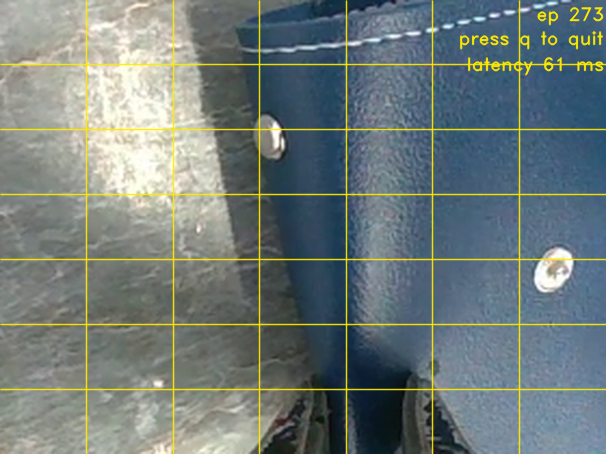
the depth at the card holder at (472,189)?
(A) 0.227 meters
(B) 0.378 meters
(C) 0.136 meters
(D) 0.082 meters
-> C
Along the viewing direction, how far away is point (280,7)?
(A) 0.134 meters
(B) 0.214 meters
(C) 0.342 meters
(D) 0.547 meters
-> A
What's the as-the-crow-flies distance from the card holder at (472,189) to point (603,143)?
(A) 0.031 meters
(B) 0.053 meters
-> A
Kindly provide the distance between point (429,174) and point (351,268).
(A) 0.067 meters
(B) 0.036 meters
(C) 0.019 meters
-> C
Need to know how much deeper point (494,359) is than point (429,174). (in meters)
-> 0.020 meters
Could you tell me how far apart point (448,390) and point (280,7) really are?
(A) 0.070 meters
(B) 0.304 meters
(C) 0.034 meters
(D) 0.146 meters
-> A
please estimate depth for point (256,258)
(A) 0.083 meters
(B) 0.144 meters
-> B
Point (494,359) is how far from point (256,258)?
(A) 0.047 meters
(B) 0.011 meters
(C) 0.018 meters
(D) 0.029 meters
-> A
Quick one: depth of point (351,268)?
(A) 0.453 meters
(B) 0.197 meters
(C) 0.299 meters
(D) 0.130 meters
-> D
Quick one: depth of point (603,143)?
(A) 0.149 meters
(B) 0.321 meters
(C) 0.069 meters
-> A
